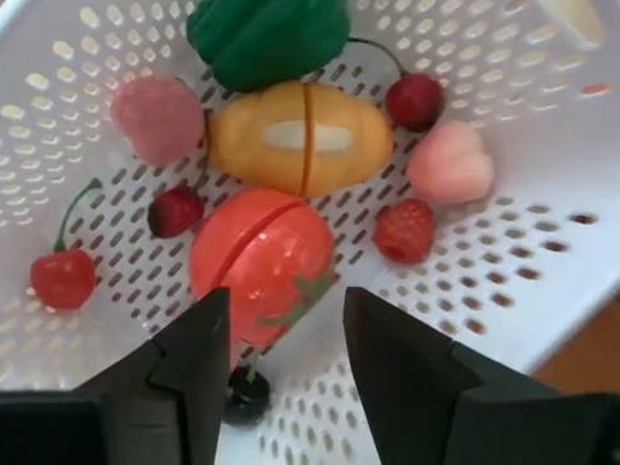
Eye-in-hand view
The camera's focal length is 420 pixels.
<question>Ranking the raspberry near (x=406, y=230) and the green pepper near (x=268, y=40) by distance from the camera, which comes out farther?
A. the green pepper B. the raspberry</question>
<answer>B.</answer>
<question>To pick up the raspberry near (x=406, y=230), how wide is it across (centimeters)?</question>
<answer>2.2 cm</answer>
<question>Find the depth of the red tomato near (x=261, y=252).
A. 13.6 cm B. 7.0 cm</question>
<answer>A.</answer>
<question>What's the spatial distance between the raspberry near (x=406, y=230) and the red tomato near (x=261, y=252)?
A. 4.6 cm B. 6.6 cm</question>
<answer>B.</answer>
